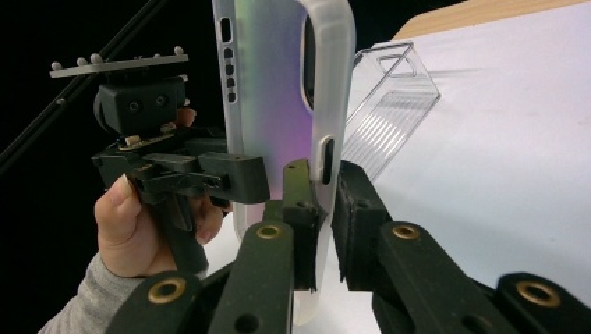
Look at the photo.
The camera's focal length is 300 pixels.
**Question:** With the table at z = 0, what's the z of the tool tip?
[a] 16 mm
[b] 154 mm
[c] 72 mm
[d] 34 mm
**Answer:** b

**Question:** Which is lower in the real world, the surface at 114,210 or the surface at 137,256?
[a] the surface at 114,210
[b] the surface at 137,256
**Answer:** b

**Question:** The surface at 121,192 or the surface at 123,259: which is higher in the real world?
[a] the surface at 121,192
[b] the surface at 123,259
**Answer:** a

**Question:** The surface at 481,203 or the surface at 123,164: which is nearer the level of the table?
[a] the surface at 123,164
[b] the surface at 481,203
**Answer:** b

